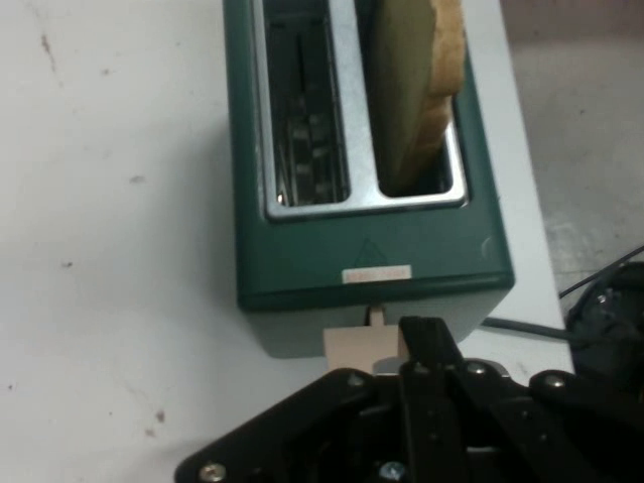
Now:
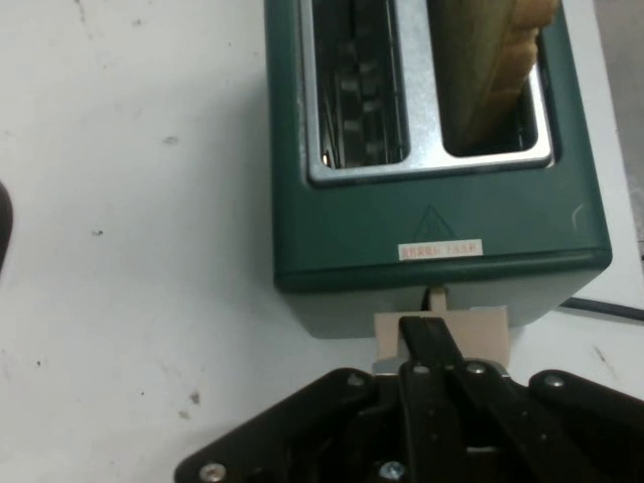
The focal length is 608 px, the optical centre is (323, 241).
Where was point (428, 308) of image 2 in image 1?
[369, 323]
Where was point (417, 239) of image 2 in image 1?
[358, 265]
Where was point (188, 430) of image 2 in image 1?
[154, 447]
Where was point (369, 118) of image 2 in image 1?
[318, 162]
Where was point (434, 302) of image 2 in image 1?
[374, 318]
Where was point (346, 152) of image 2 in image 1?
[298, 192]
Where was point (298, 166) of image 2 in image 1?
[257, 204]
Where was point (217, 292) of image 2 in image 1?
[180, 319]
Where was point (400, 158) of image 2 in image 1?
[343, 198]
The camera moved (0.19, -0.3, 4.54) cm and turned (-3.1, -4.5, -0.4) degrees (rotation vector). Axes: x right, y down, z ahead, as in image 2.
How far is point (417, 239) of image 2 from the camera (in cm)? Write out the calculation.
Same point in image 1: (358, 265)
Lens distortion: small
Without the rotation = (358, 265) rotated by (3.1, 4.5, 0.4) degrees = (406, 233)
Shift in x = 406 - 417 = -11 px
Pixels from centre = 406 - 323 = 83 px
Depth = (focal length * move right - pixels from centre * move ahead) / shift = (608 * 0.19 - 83 * 4.54) / (-11) = (115.52 - 376.82) / (-11) = -261.3 / (-11) = 23.8 cm
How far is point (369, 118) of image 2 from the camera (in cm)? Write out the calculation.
Same point in image 1: (318, 162)
Lens distortion: small
Without the rotation = (318, 162) rotated by (3.1, 4.5, 0.4) degrees = (367, 128)
Shift in y = 128 - 118 = 10 px
Pixels from centre = 128 - 241 = -113 px
Depth = (focal length * move down - pixels from centre * move ahead) / shift = (608 * (-0.3) - (-113) * 4.54) / 10 = (-182.4 - (-513.02)) / 10 = 330.62 / 10 = 33.1 cm
